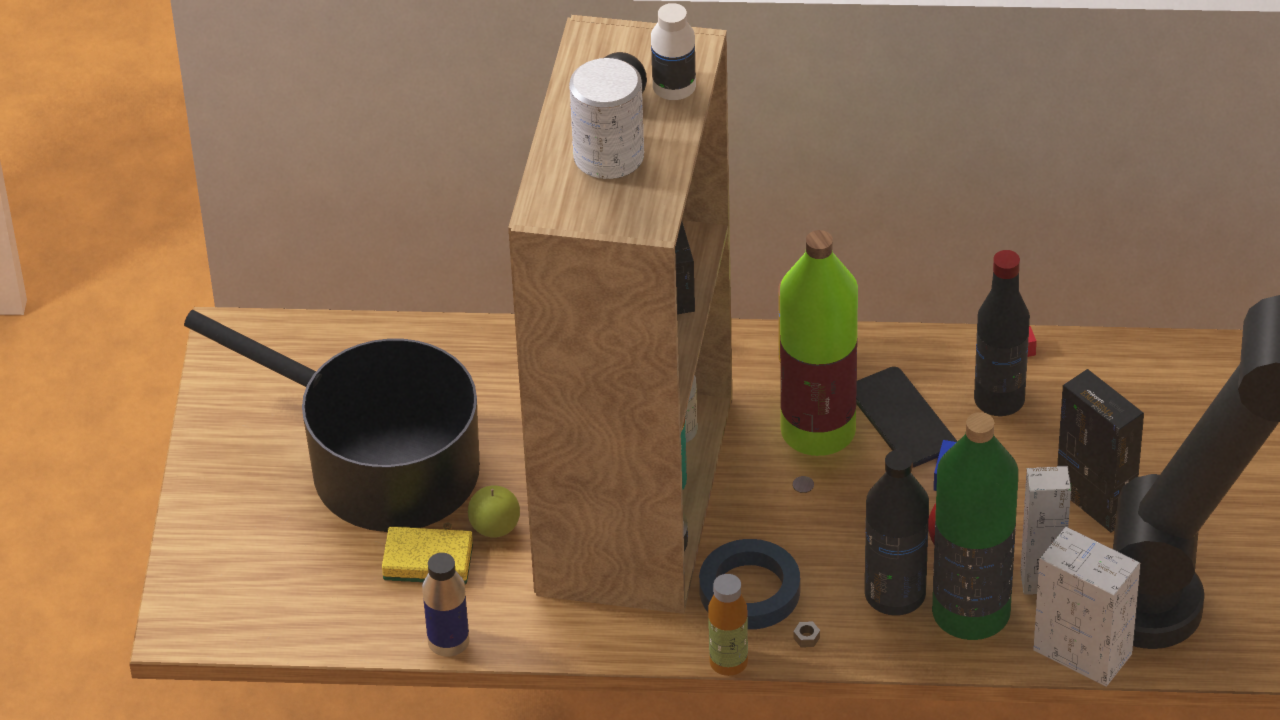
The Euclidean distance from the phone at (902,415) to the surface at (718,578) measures 0.43m.
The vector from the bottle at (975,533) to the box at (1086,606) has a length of 0.15m.
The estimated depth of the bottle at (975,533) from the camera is 4.54m.
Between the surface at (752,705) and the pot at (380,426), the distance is 0.75m.
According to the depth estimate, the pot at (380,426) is 4.91m from the camera.
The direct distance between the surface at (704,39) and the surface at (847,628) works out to 0.69m.
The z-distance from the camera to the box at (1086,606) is 4.55m.
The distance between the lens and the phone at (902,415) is 4.90m.
